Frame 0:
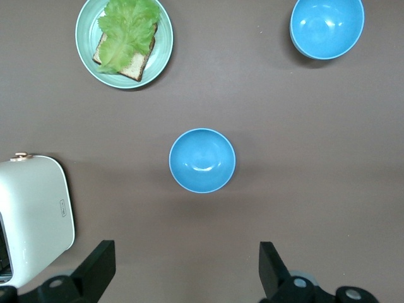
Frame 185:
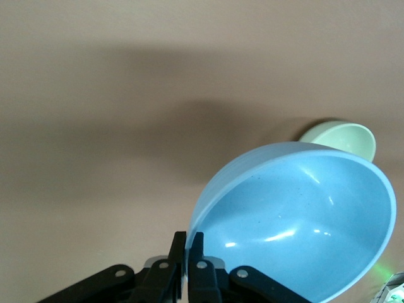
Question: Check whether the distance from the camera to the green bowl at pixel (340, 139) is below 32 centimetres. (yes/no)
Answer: No.

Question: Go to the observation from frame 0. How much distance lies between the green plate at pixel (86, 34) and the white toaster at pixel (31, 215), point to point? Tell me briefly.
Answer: Straight line: 37.7 centimetres.

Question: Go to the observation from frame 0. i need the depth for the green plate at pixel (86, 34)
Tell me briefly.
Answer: I'd say 51.3 centimetres.

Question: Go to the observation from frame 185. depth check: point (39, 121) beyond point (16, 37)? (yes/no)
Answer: Yes.

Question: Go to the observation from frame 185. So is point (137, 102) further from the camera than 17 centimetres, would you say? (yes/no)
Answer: Yes.

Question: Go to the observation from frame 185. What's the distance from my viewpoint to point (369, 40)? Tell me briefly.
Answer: The depth is 35.3 centimetres.

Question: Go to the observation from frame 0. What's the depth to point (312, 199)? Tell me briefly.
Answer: Approximately 55.5 centimetres.

